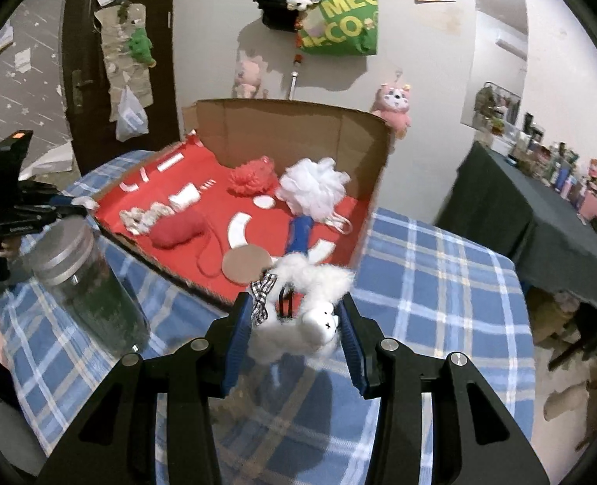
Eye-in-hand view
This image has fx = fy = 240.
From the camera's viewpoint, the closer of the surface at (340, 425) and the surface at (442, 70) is the surface at (340, 425).
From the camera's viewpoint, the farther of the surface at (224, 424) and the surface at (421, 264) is the surface at (421, 264).
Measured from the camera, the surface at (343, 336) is 9.5 cm away.
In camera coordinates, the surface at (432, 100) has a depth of 82.5 cm.
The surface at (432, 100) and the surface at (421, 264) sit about 97.7 cm from each other.
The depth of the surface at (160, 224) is 25.7 cm.
